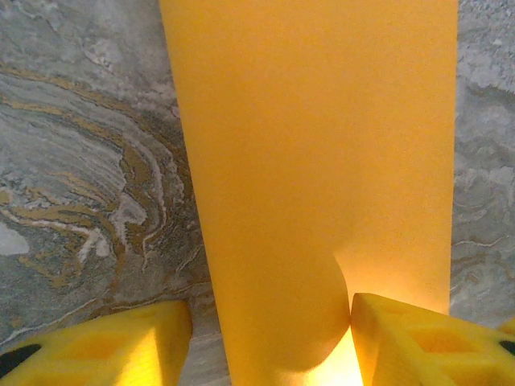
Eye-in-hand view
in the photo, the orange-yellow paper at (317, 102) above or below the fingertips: above
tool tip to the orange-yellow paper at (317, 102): 62 mm
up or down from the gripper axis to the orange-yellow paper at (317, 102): up
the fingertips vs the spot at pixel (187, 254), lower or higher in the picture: lower
